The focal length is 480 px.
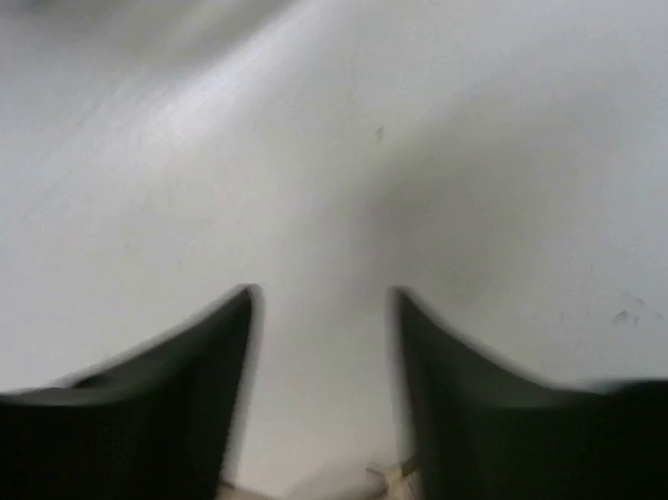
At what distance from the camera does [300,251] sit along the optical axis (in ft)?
0.823

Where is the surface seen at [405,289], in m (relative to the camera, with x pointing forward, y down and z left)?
(0.259, 0.021, -0.039)

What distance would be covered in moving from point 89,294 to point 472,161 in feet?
0.696

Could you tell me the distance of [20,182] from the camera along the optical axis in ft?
0.783

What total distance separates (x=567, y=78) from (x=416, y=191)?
3.48 inches

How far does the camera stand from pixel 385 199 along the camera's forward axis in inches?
9.53

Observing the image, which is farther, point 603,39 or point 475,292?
point 475,292

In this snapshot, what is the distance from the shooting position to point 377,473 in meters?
0.300

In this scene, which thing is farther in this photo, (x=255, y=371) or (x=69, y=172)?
(x=255, y=371)

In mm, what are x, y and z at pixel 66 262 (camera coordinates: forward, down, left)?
(253, 6, 140)

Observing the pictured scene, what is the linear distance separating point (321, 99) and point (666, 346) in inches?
9.45

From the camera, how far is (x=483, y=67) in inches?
8.72

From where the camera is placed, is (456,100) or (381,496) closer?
(456,100)

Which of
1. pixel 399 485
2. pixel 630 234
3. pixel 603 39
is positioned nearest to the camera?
pixel 603 39

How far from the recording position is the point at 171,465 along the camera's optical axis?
0.250 ft

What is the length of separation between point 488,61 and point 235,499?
11.61 inches

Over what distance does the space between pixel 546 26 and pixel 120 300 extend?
25.3 cm

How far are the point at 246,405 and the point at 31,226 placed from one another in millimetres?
151

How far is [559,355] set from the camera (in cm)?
27.3

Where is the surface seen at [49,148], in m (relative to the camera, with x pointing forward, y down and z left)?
(0.233, -0.049, 0.138)

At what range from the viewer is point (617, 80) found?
8.80 inches

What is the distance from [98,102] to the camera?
0.742 feet

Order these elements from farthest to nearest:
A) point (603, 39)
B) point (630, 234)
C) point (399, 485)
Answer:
point (399, 485), point (630, 234), point (603, 39)
